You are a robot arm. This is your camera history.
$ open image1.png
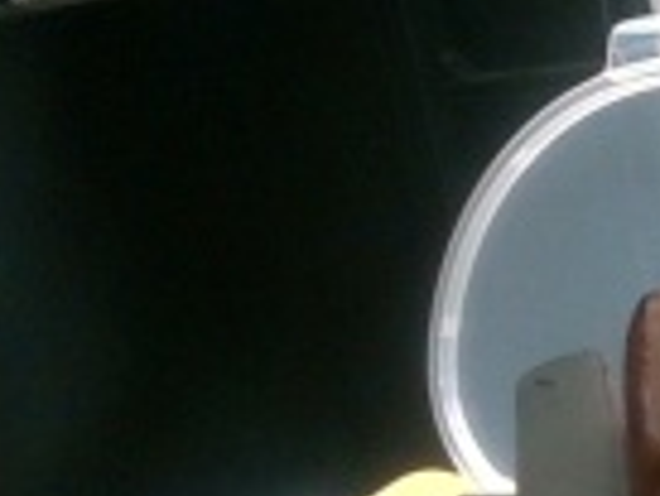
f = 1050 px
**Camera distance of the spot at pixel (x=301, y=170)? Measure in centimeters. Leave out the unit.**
148

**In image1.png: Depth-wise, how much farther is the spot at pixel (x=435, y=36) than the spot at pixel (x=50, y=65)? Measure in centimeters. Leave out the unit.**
26

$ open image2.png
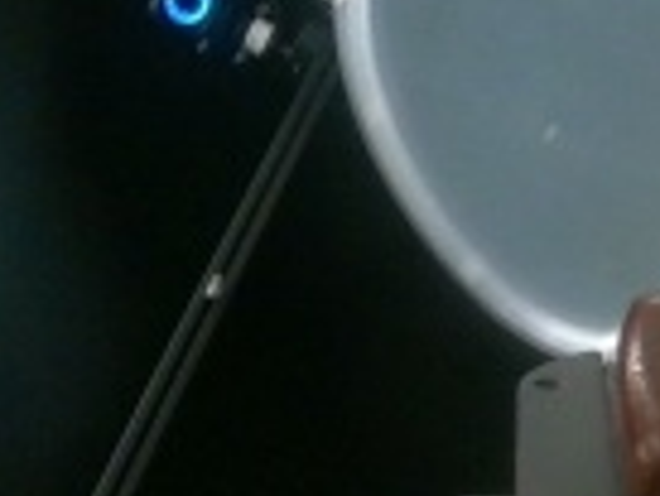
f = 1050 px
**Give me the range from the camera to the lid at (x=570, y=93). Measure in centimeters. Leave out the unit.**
25

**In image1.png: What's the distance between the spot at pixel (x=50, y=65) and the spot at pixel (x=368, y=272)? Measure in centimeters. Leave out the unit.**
51

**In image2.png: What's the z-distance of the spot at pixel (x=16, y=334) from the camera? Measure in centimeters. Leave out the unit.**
129

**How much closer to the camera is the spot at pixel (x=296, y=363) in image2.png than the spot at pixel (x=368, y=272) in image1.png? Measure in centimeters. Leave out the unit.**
22

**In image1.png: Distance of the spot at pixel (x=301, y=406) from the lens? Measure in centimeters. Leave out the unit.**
149

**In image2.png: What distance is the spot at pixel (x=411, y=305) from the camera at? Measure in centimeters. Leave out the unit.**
139

